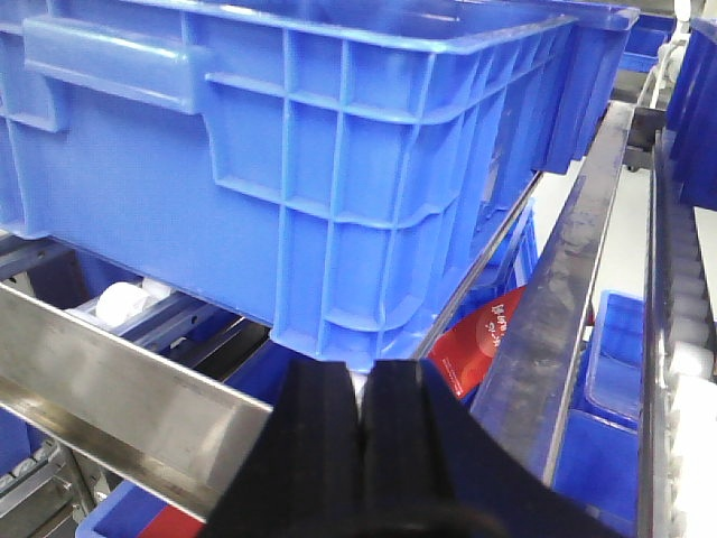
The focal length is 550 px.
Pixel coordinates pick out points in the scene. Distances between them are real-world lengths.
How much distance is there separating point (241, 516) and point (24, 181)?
0.34 metres

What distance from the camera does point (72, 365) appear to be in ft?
0.92

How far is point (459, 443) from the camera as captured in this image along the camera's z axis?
8.4 cm

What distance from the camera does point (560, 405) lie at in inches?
9.78

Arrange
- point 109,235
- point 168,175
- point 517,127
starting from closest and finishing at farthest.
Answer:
point 168,175 < point 109,235 < point 517,127

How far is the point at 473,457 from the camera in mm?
80

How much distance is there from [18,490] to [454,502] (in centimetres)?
93.1

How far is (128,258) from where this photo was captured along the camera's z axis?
1.083 feet

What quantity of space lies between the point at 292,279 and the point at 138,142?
105 millimetres

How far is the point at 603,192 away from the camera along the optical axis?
500mm

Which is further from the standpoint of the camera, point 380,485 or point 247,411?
point 247,411

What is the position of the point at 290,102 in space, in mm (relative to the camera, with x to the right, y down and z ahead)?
(-26, -60, 226)

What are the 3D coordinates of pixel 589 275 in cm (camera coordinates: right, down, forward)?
(14.8, 1.5, 36.0)

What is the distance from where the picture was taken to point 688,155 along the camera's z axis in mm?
593

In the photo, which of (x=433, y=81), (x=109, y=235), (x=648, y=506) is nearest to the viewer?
(x=433, y=81)

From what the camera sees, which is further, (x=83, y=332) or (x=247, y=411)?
(x=83, y=332)

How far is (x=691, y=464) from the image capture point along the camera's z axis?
0.25 m

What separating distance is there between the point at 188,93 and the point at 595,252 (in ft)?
0.95

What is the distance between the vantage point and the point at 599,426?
2.686 feet

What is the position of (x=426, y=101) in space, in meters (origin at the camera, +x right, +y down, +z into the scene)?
(0.026, -0.057, 0.212)

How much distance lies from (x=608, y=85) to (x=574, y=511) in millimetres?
581

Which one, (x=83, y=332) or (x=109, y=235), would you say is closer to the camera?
(x=83, y=332)

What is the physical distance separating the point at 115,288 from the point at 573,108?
453mm
